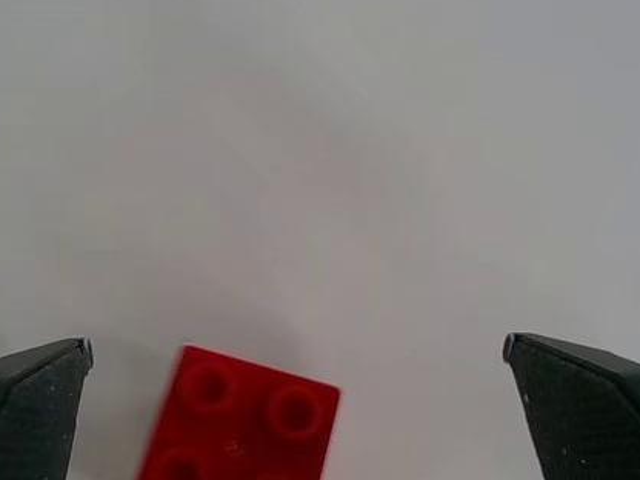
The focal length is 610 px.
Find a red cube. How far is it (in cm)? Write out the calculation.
Location: (237, 453)
Endpoints: (155, 424), (320, 475)
Size in pixels = √((320 - 155)² + (475 - 424)²) = 173 px
Physical size ≈ 3.2 cm
Distance = focal length · physical size / size in pixels = 610 · 3.2 / 173 = 11.3 cm
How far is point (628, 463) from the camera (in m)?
0.070
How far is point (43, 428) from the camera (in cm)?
8.4
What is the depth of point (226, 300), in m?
0.155
